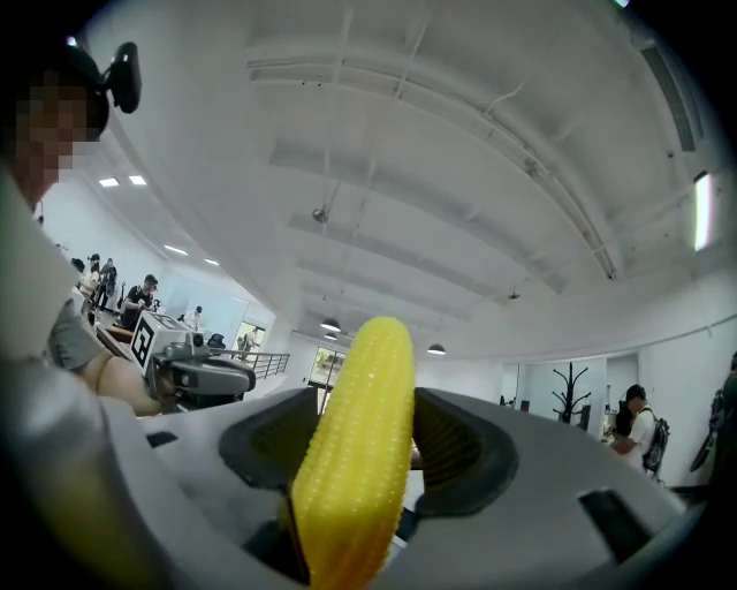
Report the depth value at the spot at pixel (477, 316). Roughly is fine. Reply in plain English.
=> 4.9 m from the camera.
Report the depth value at the spot at pixel (422, 367). Roughly is fine. Reply in plain English.
=> 7.2 m from the camera.
Report the depth value at the spot at pixel (469, 222). Roughly is fine. Reply in plain English.
=> 2.2 m from the camera.
Report the depth value at the spot at pixel (288, 240). Roughly is fine. Reply in plain English.
=> 3.6 m from the camera.
